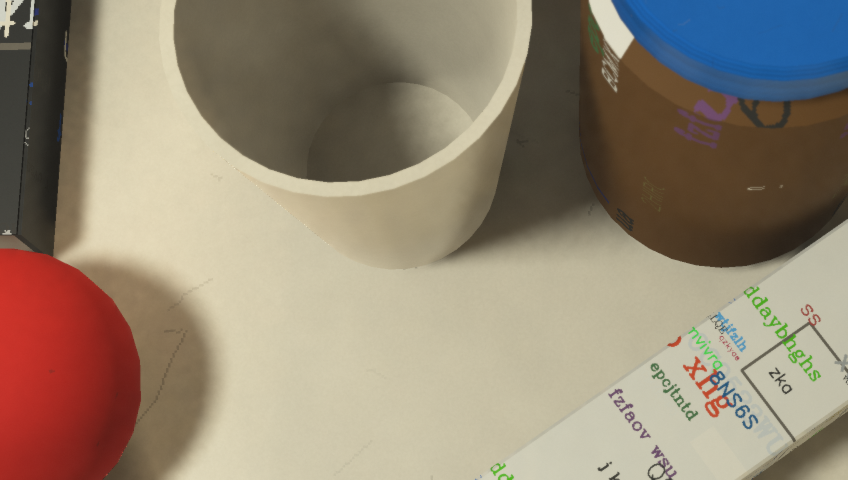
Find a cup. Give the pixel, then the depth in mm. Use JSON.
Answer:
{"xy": [356, 110], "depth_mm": 442}

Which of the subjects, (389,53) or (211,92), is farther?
(389,53)

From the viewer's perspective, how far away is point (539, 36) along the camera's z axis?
447 millimetres

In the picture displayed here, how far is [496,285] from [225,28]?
0.107 metres

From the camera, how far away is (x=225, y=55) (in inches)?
14.65

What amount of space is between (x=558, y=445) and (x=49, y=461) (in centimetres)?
11.7

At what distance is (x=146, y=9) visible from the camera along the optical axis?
0.460m

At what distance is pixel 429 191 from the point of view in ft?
1.125

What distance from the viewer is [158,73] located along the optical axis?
1.491ft

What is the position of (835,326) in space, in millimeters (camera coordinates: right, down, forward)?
(95, 20, 379)

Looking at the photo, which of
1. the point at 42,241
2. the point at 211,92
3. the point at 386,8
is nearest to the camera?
the point at 211,92

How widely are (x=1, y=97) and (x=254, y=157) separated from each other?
0.291 ft

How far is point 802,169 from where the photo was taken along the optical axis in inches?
13.49

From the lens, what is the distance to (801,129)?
0.315m

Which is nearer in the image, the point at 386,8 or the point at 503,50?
the point at 503,50

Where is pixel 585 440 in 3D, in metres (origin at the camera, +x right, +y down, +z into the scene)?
(0.037, 0.046, 0.377)

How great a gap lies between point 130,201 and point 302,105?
57mm

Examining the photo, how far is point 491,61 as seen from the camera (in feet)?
1.275
